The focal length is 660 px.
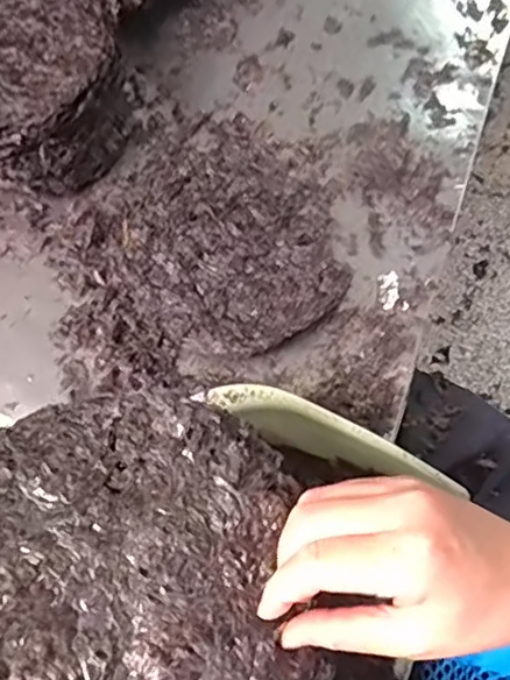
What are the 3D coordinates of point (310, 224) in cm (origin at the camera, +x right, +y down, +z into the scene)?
(4.8, -9.7, 58.5)

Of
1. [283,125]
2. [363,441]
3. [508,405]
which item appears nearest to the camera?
[363,441]

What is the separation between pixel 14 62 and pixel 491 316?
1001 mm

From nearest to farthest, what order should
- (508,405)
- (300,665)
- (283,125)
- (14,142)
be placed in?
(300,665)
(14,142)
(283,125)
(508,405)

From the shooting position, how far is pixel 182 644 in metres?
0.28

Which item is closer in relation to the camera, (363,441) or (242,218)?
(363,441)

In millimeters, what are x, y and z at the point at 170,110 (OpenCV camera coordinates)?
(-78, -210, 655)

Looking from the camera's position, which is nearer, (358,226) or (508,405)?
(358,226)

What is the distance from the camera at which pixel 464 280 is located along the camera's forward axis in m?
1.33

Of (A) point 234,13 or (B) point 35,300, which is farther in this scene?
(A) point 234,13

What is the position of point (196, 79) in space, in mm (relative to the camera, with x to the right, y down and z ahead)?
(-55, -242, 671)

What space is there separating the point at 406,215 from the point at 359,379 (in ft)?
0.54

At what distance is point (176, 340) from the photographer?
1.770ft

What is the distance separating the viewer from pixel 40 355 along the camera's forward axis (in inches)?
21.49

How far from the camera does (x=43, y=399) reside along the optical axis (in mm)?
526

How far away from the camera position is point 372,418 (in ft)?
1.68

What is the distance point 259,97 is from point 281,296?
217 mm

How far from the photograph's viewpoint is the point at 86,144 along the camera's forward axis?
0.59m

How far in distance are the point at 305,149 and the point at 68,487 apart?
0.42 meters

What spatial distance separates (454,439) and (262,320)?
0.18m

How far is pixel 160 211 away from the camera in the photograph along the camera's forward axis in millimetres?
585

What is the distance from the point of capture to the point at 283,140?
63.6 cm

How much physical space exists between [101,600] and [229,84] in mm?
525
